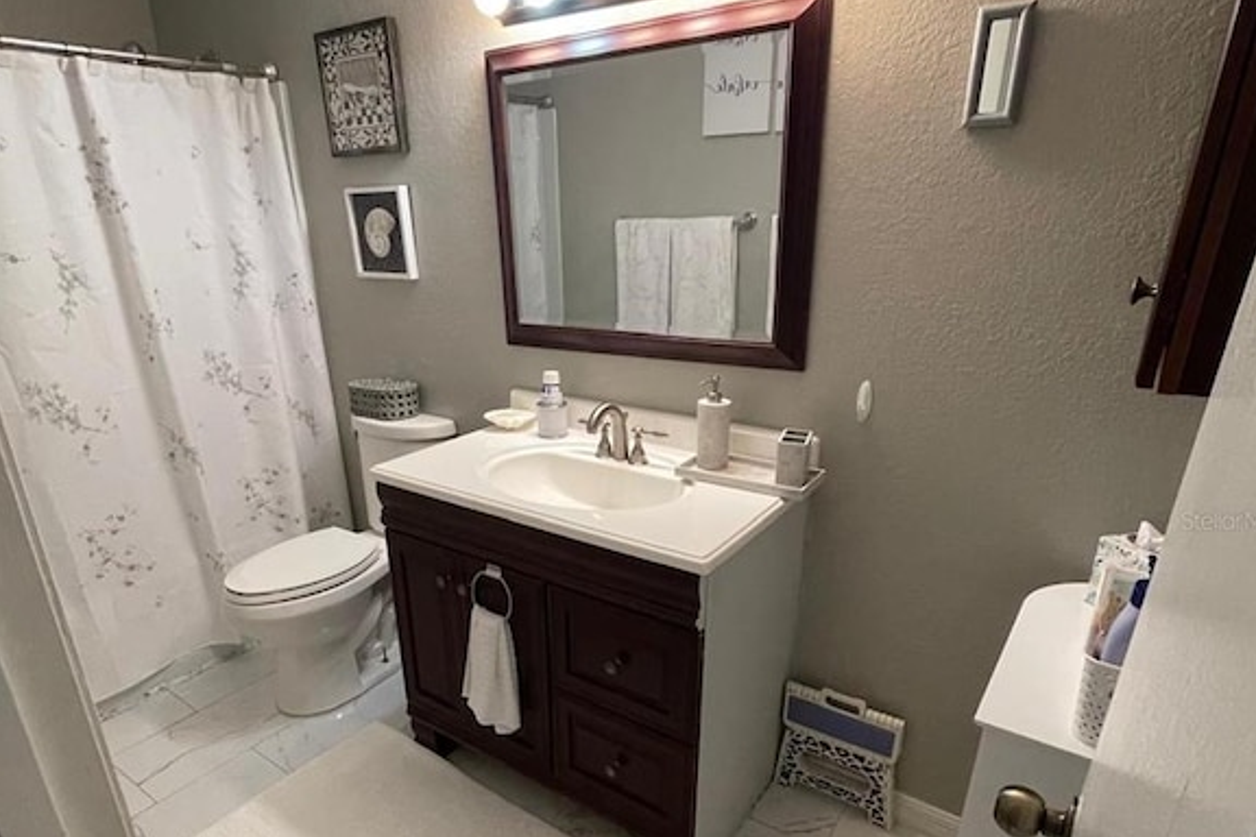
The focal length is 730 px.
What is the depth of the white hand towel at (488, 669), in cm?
161.5
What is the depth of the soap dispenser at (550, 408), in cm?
186.5
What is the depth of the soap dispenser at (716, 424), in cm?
161.5
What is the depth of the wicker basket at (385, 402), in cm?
224.2
